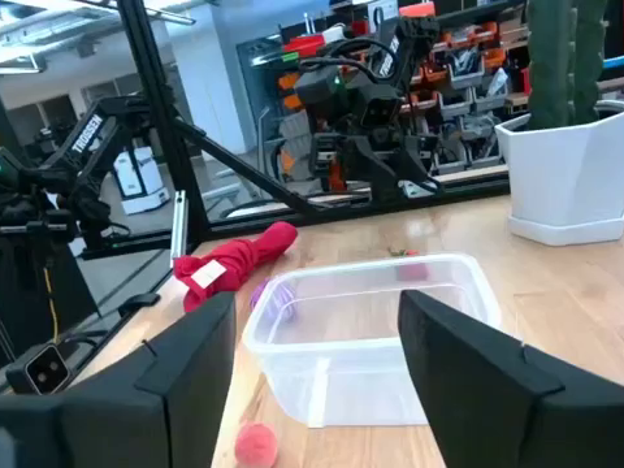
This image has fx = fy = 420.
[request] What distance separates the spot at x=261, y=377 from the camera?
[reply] Close to 15.4 inches.
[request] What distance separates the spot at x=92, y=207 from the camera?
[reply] Close to 32.9 inches.
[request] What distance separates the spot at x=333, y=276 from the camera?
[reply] Close to 14.9 inches.
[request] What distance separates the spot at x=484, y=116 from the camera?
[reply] Close to 87.2 inches.
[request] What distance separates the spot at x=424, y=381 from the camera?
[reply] Close to 3.6 inches.
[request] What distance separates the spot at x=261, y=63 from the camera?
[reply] Close to 192.4 inches.
